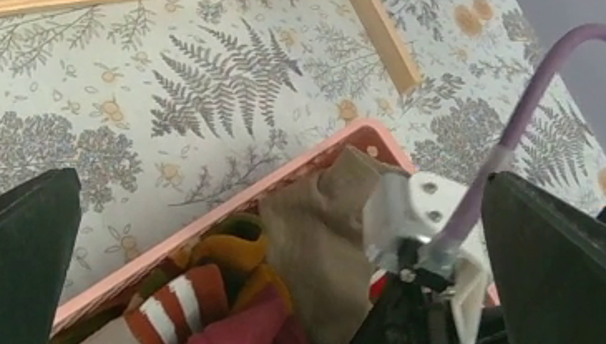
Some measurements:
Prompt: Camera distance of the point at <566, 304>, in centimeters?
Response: about 10.8 centimeters

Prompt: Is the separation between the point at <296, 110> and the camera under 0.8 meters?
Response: yes

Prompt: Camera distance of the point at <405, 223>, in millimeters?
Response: about 302 millimeters

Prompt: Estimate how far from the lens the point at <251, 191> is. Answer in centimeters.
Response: about 42.5 centimeters

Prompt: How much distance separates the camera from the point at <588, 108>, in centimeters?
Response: about 85.5 centimeters

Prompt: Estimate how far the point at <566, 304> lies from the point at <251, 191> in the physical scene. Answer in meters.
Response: about 0.325 meters

